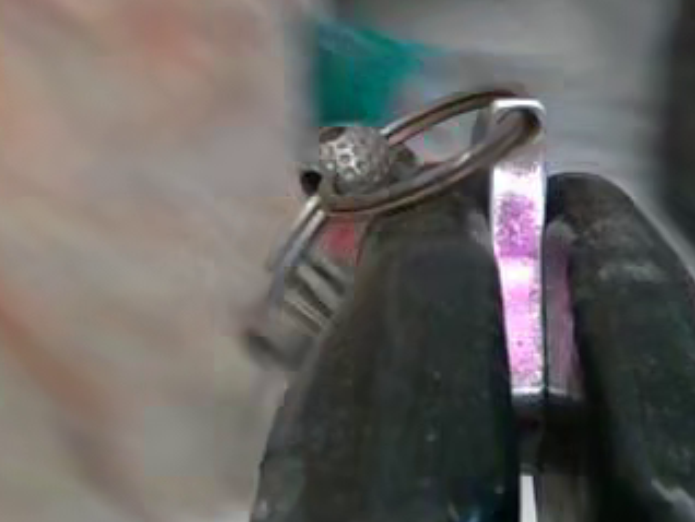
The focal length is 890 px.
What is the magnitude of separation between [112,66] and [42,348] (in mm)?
168

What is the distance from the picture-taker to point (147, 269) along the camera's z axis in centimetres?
45.0

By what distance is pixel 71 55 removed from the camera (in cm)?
34.7

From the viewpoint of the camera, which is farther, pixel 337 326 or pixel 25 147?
pixel 25 147

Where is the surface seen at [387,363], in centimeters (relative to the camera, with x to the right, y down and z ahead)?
(0.3, 0.7, 6.3)

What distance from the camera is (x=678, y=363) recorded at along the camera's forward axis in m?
0.062

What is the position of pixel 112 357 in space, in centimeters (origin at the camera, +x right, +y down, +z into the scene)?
(-12.4, 4.9, 48.5)

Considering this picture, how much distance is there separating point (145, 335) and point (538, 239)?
0.422 m

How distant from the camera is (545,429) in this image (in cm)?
7.3

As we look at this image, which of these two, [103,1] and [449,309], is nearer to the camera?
[449,309]

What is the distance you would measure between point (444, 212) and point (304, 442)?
0.028 m

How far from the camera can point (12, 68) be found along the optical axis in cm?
34.1

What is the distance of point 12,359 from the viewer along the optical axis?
1.491 ft

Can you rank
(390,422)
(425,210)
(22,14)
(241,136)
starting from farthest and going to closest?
(241,136) → (22,14) → (425,210) → (390,422)

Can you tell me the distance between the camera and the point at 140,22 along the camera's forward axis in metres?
0.348

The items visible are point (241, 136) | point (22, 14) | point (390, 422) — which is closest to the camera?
point (390, 422)

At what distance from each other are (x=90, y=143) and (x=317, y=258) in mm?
315

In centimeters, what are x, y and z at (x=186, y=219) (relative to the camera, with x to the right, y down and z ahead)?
(-7.8, -2.2, 43.7)

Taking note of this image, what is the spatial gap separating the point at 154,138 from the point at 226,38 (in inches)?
2.24

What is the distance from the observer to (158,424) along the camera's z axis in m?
0.547

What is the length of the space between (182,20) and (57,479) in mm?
310

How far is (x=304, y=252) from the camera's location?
0.290 feet

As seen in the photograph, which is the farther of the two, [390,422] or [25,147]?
[25,147]
